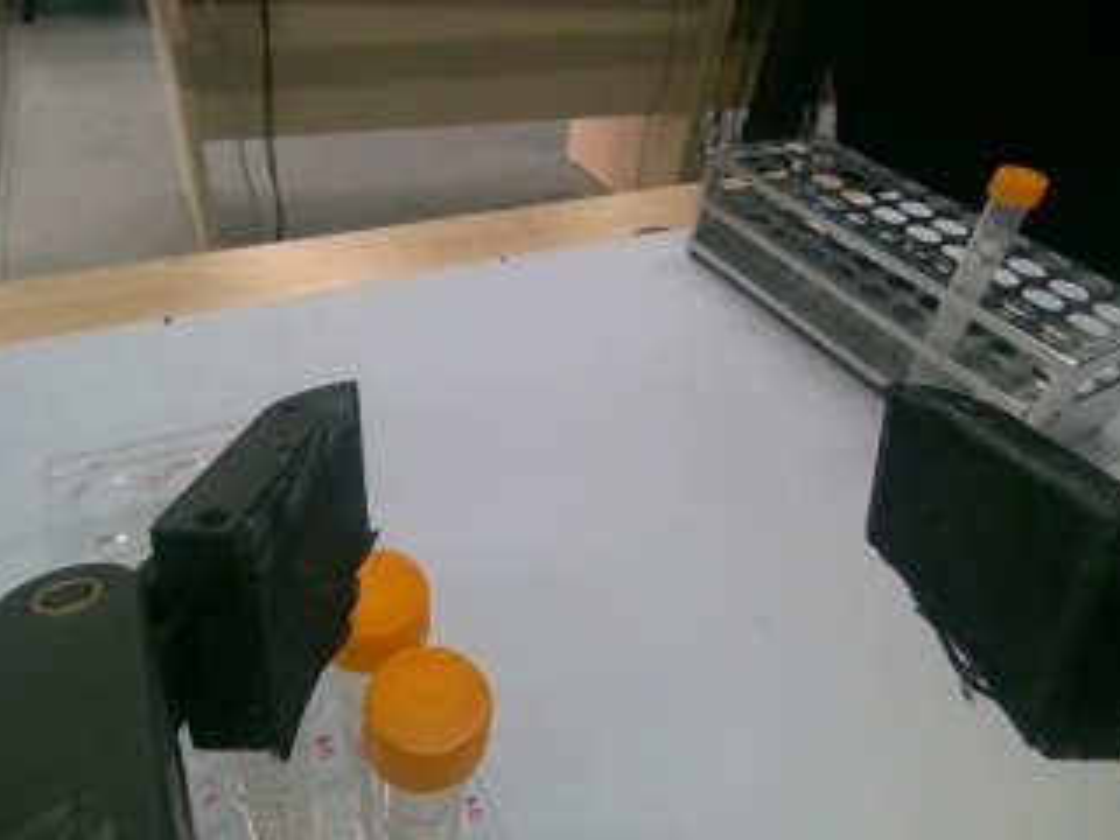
Is the orange cap at pixel column 425, row 708 more than 0.031 metres wide, edge to edge?
[A] Yes [B] No
B
Camera-to-orange cap at pixel column 425, row 708 range?
[A] 0.121 metres [B] 0.058 metres
A
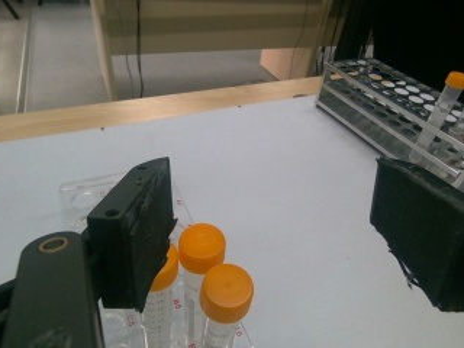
Camera-to-orange cap at pixel column 226, row 292 range?
[A] 0.231 metres [B] 0.122 metres
B
